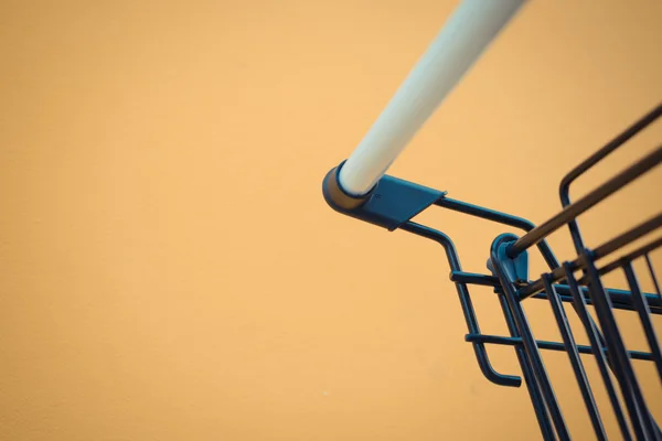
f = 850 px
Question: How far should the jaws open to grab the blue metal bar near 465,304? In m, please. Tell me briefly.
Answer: The blue metal bar near 465,304: about 0.009 m.

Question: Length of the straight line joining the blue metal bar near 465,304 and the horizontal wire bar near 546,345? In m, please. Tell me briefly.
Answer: roughly 0.089 m

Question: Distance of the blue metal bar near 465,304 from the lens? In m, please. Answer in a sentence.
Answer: The depth is 0.855 m.

